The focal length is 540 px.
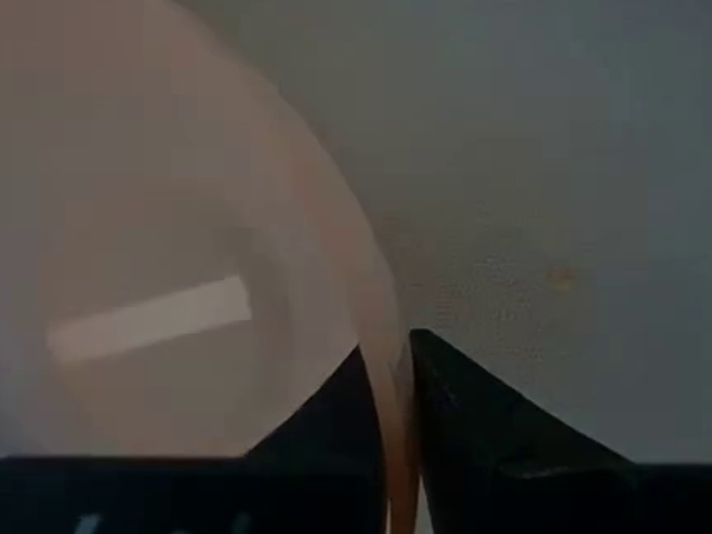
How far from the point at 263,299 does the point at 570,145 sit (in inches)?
3.60

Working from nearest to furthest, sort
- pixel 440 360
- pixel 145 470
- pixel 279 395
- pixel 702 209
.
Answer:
pixel 145 470
pixel 440 360
pixel 702 209
pixel 279 395

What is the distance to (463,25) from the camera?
14.0cm

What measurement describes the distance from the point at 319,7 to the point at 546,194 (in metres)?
0.081

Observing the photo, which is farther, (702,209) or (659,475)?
(702,209)

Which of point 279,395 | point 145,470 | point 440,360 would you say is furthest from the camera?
point 279,395

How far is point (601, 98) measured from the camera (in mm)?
133

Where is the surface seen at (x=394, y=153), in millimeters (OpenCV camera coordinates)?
(10, -31, 147)

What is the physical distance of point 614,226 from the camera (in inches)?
5.21

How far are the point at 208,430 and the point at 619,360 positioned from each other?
11.3 cm

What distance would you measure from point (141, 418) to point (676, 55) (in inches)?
6.71

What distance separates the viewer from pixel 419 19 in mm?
143

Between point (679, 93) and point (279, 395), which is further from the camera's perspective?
point (279, 395)

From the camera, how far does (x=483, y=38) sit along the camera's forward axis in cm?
13.9

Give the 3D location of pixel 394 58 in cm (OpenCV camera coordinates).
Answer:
(1.0, -5.7, 14.6)

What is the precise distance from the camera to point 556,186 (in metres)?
0.137

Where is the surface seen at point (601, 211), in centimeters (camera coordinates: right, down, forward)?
(6.1, -1.4, 13.3)

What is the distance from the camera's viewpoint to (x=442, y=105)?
143 mm

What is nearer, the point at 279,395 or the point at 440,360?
the point at 440,360

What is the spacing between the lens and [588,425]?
13.7cm

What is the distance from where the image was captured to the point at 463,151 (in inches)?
5.61

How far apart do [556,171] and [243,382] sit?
10.2 cm

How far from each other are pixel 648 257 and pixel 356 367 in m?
0.086
